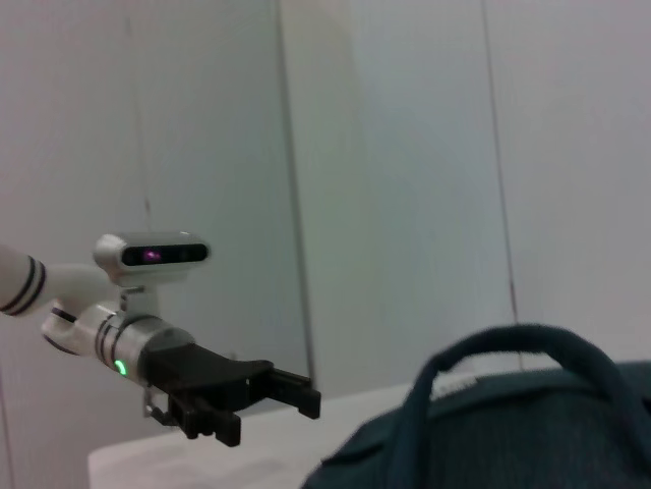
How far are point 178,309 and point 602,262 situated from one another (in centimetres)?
101.8

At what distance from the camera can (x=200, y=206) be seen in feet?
4.858

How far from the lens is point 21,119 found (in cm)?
140.2

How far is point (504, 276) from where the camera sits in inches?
32.62

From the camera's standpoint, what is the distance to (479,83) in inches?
32.21

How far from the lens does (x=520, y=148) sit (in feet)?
2.520

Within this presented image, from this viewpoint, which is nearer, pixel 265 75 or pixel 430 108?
pixel 430 108

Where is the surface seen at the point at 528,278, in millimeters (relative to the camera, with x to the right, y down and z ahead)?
(251, 41, 792)

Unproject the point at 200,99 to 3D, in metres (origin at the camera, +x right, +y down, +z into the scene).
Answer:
(-0.318, -0.355, 1.496)

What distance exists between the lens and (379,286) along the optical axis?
3.641 ft

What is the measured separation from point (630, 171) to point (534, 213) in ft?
0.455

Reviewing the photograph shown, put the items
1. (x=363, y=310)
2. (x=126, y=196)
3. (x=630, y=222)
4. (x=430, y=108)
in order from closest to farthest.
(x=630, y=222) < (x=430, y=108) < (x=363, y=310) < (x=126, y=196)

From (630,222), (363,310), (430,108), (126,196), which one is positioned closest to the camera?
(630,222)

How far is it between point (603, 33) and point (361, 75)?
0.500m

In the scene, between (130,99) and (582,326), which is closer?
(582,326)

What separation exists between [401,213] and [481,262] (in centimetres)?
19.7

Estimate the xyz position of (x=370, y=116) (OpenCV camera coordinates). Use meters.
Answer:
(0.066, -0.225, 1.070)

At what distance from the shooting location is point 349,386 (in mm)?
1266

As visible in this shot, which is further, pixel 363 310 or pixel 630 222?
pixel 363 310

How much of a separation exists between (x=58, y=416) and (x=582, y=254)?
3.825 feet

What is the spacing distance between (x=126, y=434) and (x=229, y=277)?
0.419 meters

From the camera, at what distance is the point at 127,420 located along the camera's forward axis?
1.407m

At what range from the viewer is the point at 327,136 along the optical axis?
1225 mm
